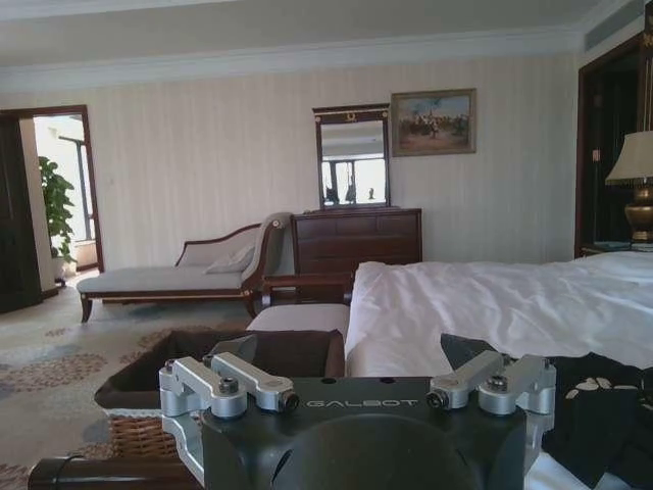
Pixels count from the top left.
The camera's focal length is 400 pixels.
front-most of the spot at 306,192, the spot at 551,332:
spot at 551,332
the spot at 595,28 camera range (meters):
3.37
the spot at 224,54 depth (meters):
3.75
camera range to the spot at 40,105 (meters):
3.90
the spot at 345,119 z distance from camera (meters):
3.75
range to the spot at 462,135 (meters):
3.76
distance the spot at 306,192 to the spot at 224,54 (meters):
1.49
